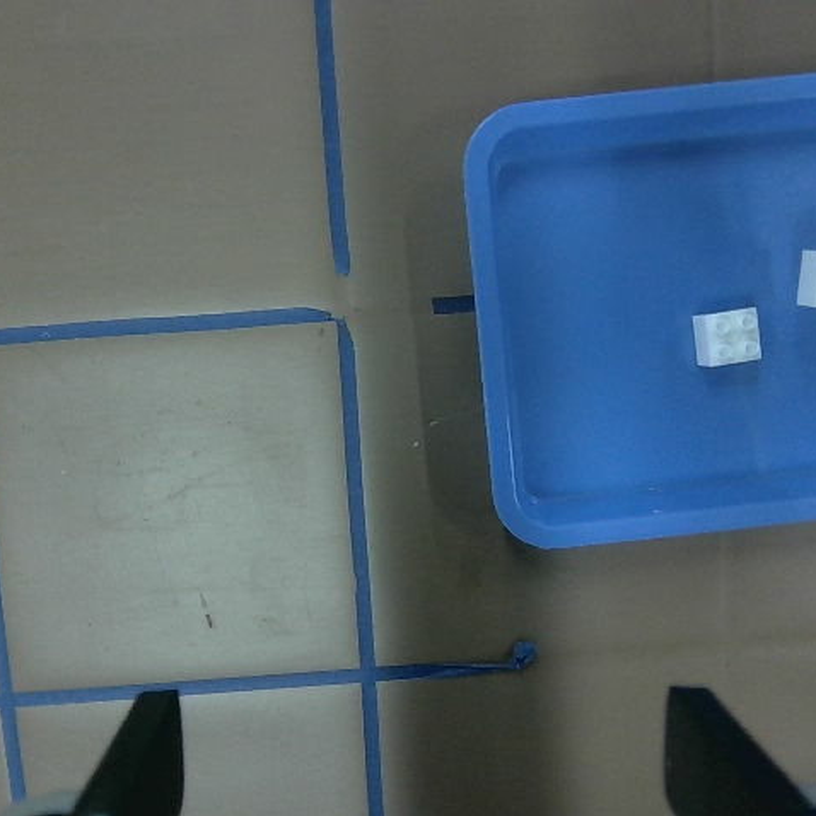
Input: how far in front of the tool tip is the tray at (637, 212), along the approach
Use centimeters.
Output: 35.1 centimeters
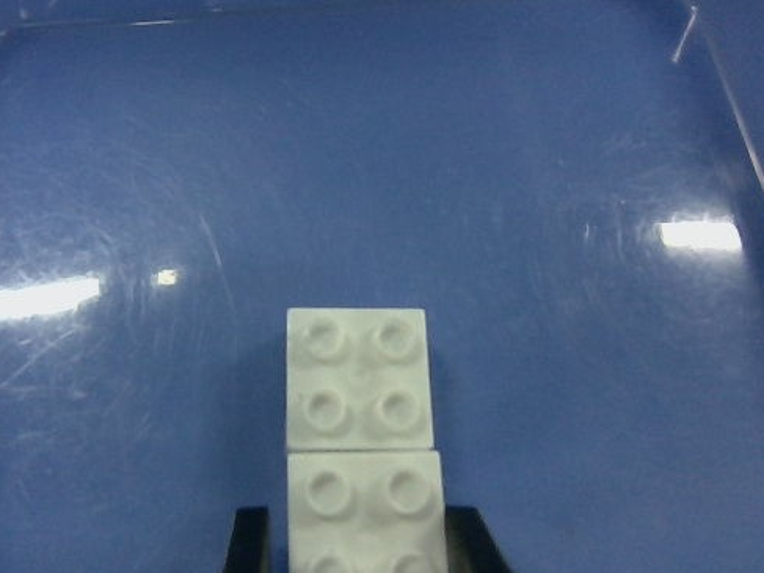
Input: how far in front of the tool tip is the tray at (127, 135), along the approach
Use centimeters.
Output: 5.2 centimeters
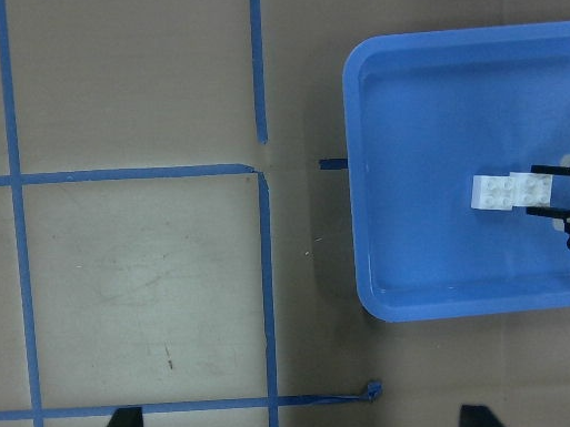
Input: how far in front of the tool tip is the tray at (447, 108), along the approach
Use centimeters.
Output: 35.7 centimeters
